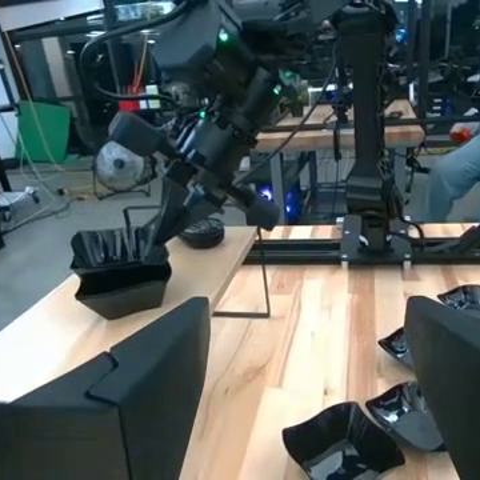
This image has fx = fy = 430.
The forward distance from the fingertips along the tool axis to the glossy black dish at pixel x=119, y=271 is 28.8 centimeters.
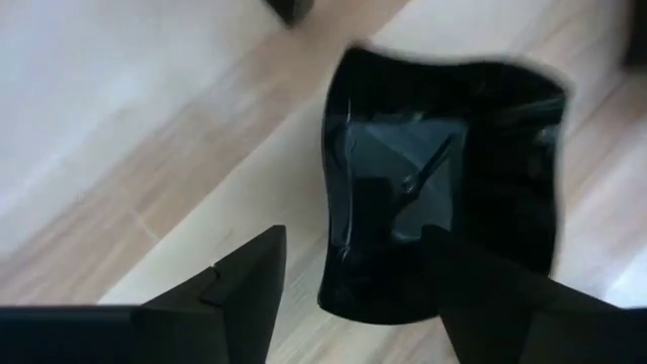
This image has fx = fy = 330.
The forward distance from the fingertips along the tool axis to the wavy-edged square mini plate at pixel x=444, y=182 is 0.9 centimeters.
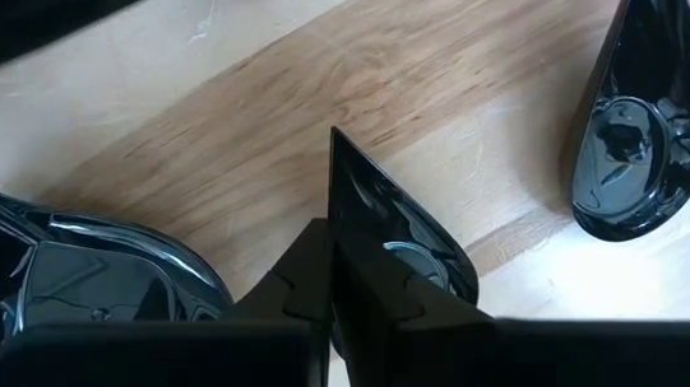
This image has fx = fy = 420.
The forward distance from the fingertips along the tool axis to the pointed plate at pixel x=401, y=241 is 1.1 centimeters.
